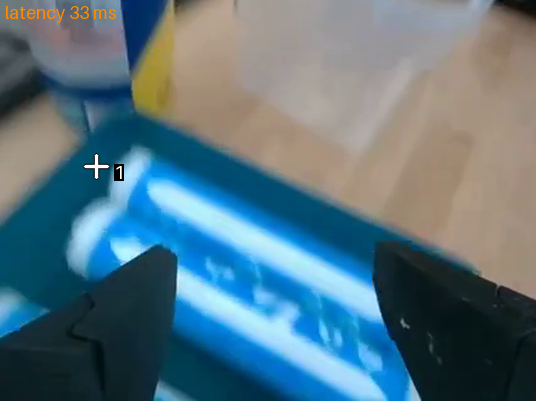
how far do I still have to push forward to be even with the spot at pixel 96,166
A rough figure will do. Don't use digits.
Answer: seventeen centimetres
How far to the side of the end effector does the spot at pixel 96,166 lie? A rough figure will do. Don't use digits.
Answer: ten centimetres left
